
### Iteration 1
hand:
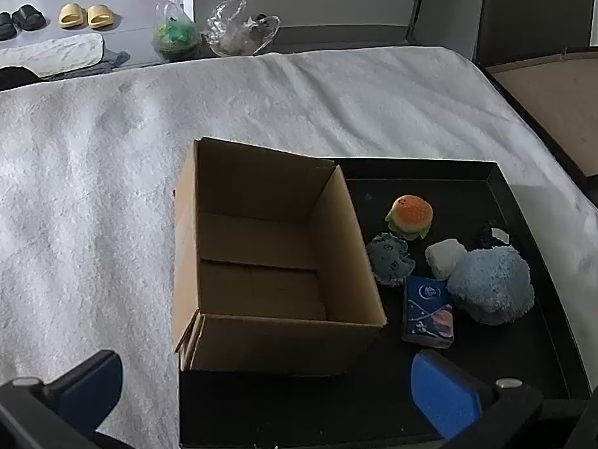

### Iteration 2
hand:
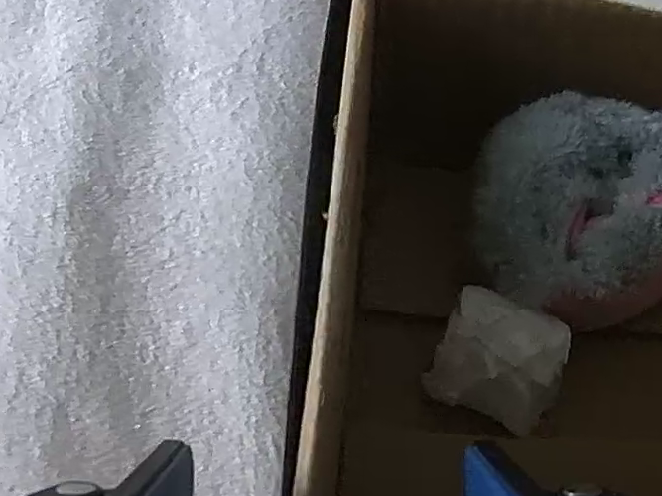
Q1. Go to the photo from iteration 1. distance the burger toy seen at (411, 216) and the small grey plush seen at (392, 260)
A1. ~58 mm

